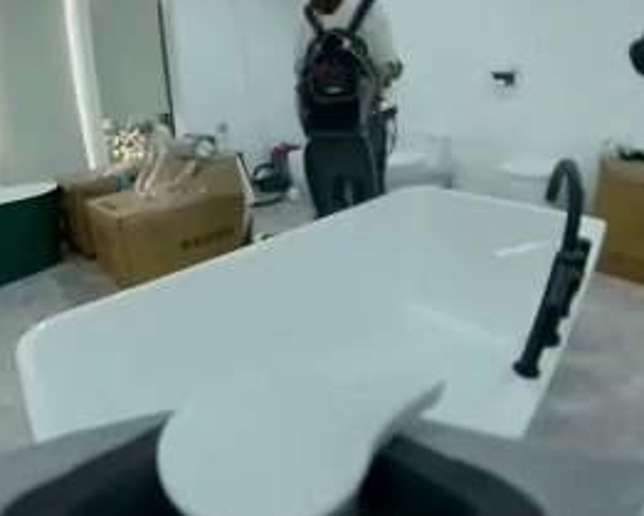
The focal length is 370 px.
What depth would a depth sensor at the camera report for the black faucet, in feet?
Answer: That's 1.5 ft.
Could you estimate how far the surface at <450, 198> is from the camera, in feet?
Answer: I'd estimate 4.7 ft.
Estimate how far the surface at <45, 230> lies from the bathtub at <257, 304> in the physical scene. Answer in feet.
Answer: Just about 6.2 ft.
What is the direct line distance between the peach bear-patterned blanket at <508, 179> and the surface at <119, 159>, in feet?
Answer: I don't see the peach bear-patterned blanket anywhere in the frame.
